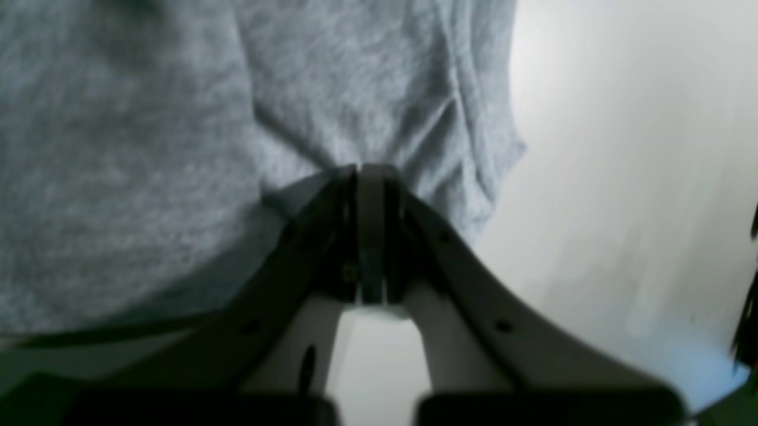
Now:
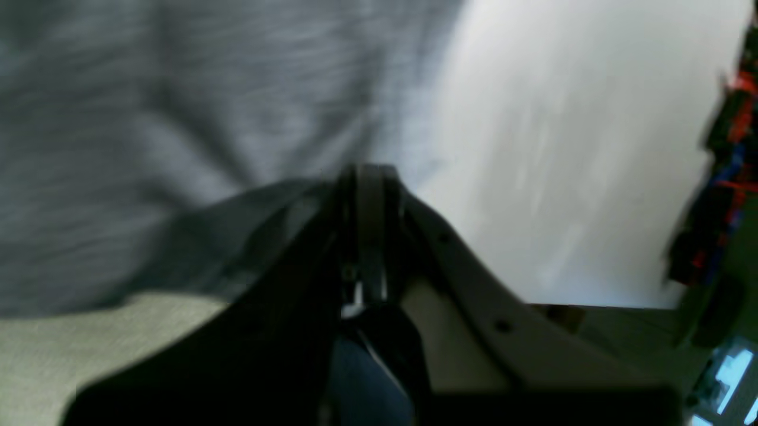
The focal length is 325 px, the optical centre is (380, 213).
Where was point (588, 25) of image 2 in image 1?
[616, 190]
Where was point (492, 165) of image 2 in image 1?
hidden
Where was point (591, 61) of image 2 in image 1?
[626, 219]
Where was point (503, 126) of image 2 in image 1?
hidden
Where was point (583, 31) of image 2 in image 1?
[609, 199]
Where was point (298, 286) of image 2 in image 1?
on the gripper
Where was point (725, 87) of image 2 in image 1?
out of view
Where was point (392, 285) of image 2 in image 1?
on the gripper
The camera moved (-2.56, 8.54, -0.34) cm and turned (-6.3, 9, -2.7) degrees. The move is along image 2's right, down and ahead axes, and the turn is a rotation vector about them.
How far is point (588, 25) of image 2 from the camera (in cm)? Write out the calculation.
In image 1: (616, 190)
Lens distortion: small
With the camera's turn undone = (616, 190) rotated by (6.3, -9, 2.7) degrees = (549, 167)
Parallax in y = 167 − 25 = 142 px
Pixels from centre = 167 − 213 = -46 px
Depth = (focal length × move down − pixels from centre × move ahead) ÷ parallax = (325 × 8.54 − (-46) × (-0.34)) ÷ 142 = (2775.5 − 15.64) ÷ 142 = 2759.86 ÷ 142 = 19.4 cm
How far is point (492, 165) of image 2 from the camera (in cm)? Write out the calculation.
In image 1: hidden, so can't triangulate
Depth by eye ≈ 18.5 cm
